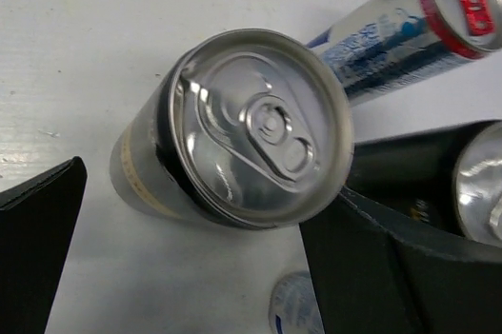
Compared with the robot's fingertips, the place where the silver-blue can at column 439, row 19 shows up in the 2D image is higher.
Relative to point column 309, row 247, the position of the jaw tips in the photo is higher.
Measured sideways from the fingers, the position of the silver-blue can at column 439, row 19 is 0.107 m to the right.
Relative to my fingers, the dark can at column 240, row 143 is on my right.
